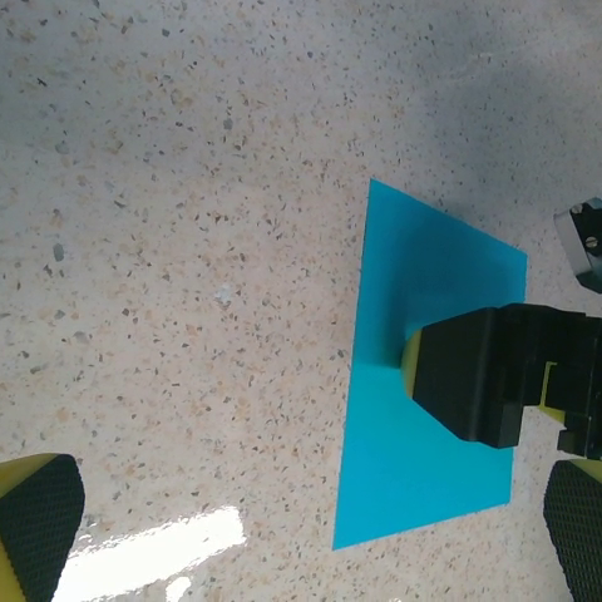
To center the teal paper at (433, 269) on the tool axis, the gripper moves 0.07 m right and 0.04 m down.
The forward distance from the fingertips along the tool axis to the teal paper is 0.21 m.
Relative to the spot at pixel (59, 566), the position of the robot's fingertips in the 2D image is higher.
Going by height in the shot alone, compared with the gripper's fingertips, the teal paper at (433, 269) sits higher.
